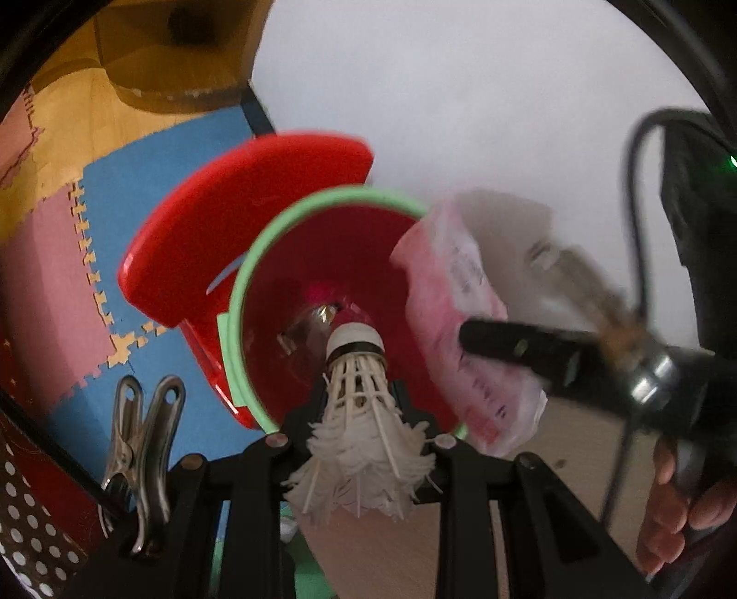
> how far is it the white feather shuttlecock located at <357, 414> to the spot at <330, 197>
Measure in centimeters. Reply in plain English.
The direct distance between the white feather shuttlecock located at <357, 414> and the spot at <330, 197> works out to 18.3 cm.
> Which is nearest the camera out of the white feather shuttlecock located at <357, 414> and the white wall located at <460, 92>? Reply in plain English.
Of the white feather shuttlecock located at <357, 414> and the white wall located at <460, 92>, the camera is closer to the white feather shuttlecock.
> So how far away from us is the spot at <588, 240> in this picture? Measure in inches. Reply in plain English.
The estimated depth of the spot at <588, 240> from the camera is 8.0 in.
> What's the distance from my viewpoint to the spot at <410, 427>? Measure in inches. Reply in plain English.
In camera coordinates, the spot at <410, 427> has a depth of 3.6 in.
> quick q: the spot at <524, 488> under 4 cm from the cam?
no
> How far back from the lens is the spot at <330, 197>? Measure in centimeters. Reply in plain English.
In camera coordinates, the spot at <330, 197> has a depth of 22.1 cm.
